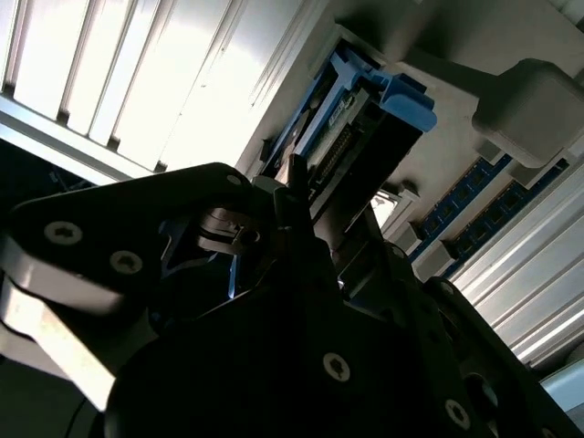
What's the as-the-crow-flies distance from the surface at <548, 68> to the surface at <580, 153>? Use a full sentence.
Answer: The surface at <580, 153> lies at a distance from the surface at <548, 68> of about 21.9 cm.
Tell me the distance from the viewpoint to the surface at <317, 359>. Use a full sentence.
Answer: Along the camera's viewing axis, the surface at <317, 359> is 6.4 cm out.
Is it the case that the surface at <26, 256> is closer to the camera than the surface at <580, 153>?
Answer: yes
